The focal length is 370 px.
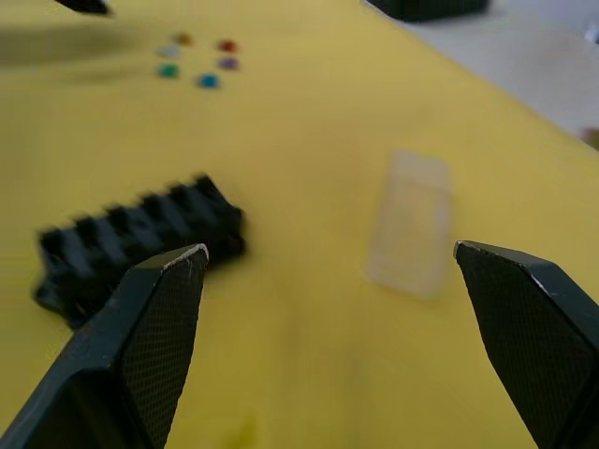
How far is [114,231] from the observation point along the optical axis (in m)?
0.18

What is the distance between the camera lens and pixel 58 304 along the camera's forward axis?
163mm

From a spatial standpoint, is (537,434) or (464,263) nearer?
(537,434)

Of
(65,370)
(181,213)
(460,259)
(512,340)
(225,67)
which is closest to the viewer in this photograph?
(65,370)

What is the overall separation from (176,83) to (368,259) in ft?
0.78

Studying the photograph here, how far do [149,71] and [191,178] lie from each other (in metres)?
0.16

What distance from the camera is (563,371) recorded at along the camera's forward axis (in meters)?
0.06

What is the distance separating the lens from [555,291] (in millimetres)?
67

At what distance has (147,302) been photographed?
65 millimetres

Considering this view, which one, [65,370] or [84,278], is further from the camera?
[84,278]

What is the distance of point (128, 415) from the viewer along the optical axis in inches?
2.29

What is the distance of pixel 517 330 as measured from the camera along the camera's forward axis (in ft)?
0.25

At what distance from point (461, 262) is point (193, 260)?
0.239ft

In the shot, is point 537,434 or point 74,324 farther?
point 74,324

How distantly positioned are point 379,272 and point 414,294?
2.1 centimetres

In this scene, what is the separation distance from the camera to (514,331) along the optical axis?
0.250 feet

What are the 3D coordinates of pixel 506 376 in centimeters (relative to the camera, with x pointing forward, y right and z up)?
(7.9, 4.5, -3.3)

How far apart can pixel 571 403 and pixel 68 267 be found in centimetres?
17.8

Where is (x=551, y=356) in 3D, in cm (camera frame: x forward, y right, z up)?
(6.5, 4.5, -2.4)

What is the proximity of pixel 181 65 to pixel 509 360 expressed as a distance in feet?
1.18

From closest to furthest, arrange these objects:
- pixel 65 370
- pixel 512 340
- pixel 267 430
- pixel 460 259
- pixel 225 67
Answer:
pixel 65 370 < pixel 512 340 < pixel 460 259 < pixel 267 430 < pixel 225 67

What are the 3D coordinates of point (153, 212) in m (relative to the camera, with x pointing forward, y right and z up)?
(0.193, -0.077, 0.006)

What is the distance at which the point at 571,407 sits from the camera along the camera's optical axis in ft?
0.20
